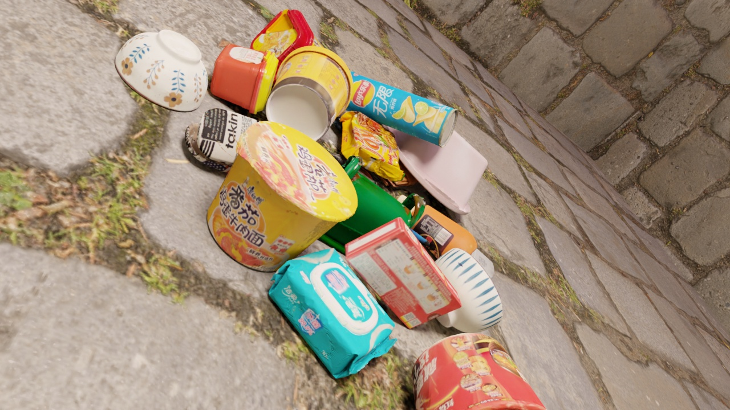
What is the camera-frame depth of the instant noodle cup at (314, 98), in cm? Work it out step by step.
Edge pixels: (328, 50), (295, 129)
Real size across the line of sight ≈ 12.6 cm
Size in pixels = √((328 − 295)² + (129 − 50)²) = 86 px
Focal length ≈ 520 px
Depth = focal length × real size / size in pixels = 520 × 12.6 / 86 = 76.2 cm
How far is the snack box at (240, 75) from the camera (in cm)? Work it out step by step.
Edge pixels: (269, 51), (252, 113)
Real size across the line of sight ≈ 9.3 cm
Size in pixels = √((269 − 252)² + (113 − 51)²) = 64 px
Depth = focal length × real size / size in pixels = 520 × 9.3 / 64 = 75.6 cm
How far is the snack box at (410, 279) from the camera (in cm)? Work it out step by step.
Edge pixels: (368, 232), (434, 318)
Real size across the line of sight ≈ 12.8 cm
Size in pixels = √((434 − 368)² + (318 − 232)²) = 108 px
Depth = focal length × real size / size in pixels = 520 × 12.8 / 108 = 61.6 cm
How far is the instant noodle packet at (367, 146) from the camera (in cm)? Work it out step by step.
Edge pixels: (342, 114), (402, 179)
Real size across the line of sight ≈ 14.6 cm
Size in pixels = √((402 − 342)² + (179 − 114)²) = 88 px
Depth = focal length × real size / size in pixels = 520 × 14.6 / 88 = 86.3 cm
